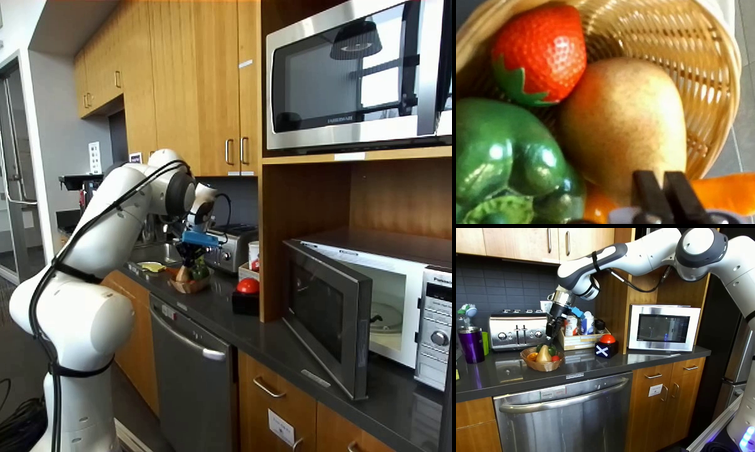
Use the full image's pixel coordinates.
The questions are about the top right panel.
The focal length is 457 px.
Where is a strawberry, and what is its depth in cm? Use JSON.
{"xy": [548, 50], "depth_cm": 19.0}
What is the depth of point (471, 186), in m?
0.17
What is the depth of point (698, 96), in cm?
23.3
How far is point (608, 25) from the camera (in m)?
0.23
